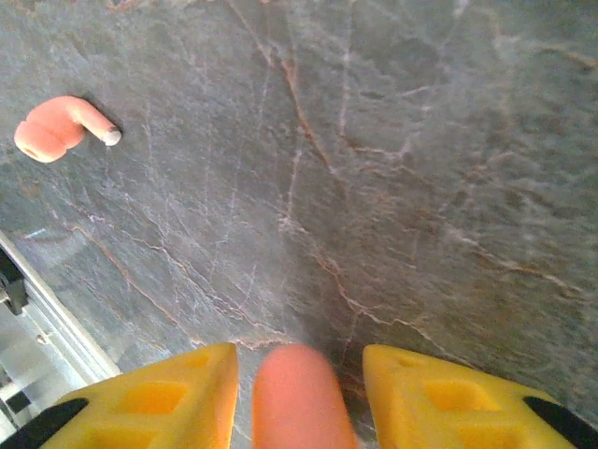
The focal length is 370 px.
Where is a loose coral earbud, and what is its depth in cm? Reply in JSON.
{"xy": [57, 129], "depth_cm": 11.4}
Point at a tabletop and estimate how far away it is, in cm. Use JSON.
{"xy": [439, 140], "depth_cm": 6.0}
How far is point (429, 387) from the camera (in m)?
0.069
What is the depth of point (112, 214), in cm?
14.1
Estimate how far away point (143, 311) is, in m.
0.166
